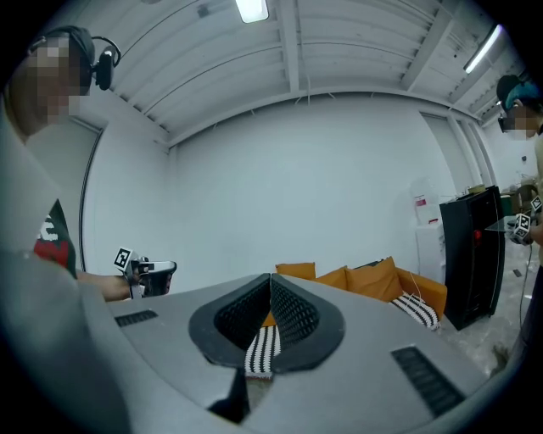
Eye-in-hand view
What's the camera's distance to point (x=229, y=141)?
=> 1.40 m.
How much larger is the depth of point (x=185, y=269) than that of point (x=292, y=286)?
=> 1.20 m.
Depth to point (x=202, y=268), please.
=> 1.25 m.
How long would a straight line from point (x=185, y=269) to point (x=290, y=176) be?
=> 1.60 m.
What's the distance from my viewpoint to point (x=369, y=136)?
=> 1.13 m.
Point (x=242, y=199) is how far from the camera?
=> 1.28 m.
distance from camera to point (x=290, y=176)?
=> 1.23 m.
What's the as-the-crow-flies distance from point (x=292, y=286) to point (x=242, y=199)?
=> 1.25 m.
